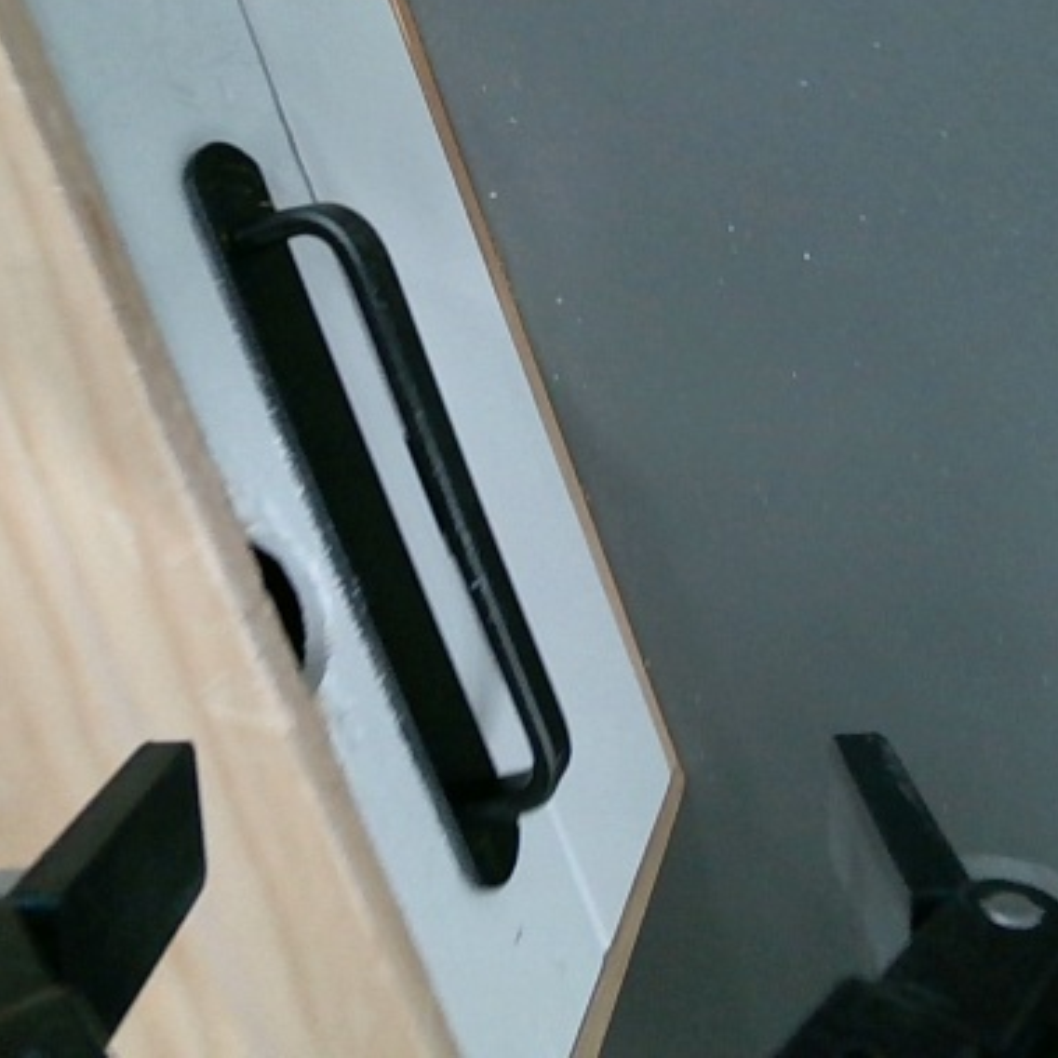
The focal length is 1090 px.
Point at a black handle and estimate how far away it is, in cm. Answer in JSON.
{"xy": [252, 235], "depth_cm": 25.9}
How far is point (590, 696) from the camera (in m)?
0.390
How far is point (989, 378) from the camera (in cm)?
38.0
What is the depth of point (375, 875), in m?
0.248
